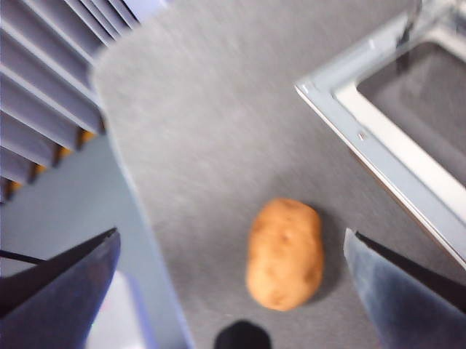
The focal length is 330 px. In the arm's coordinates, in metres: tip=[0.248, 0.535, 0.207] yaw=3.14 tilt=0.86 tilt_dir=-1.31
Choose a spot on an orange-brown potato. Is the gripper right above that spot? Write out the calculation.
Orange-brown potato: pixel (285, 252)
Going straight down, the gripper lands at: (288, 282)
Error right in the picture ≈ 0.000 m
Error up in the picture ≈ 0.022 m
Picture right, in the arm's axes = (cos(yaw), sin(yaw)) = (cos(3.14), sin(3.14)) = (-1.000, 0.002)
Picture up, in the arm's axes = (-sin(yaw), cos(yaw)) = (-0.002, -1.000)
Move = error right × picture right + error up × picture up = 0.000 × (-1.000, 0.002) + 0.022 × (-0.002, -1.000) = (0.000, -0.022) m
Goal = tip + move = (0.248, 0.535) + (0.000, -0.022) = (0.248, 0.513) m
Length of the move = √(0.000² + (-0.022)²) = 0.022 m
Lined up (within 0.02 m)? 0.022 ≥ 0.02, so no
